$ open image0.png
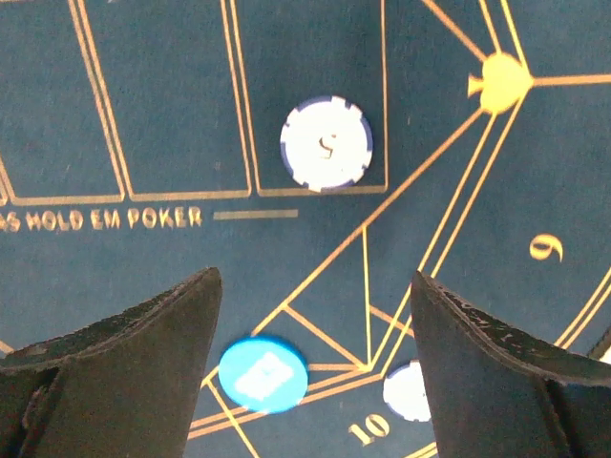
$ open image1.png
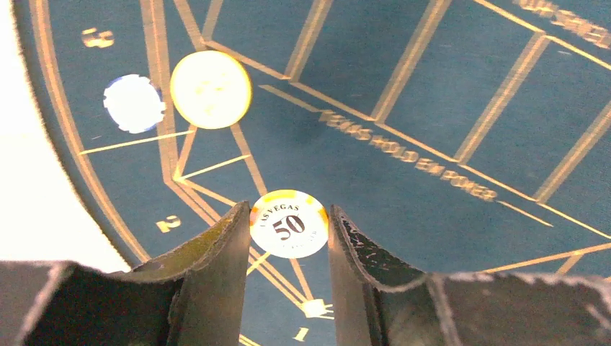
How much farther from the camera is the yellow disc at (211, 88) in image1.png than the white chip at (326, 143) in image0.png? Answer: 3.0 centimeters
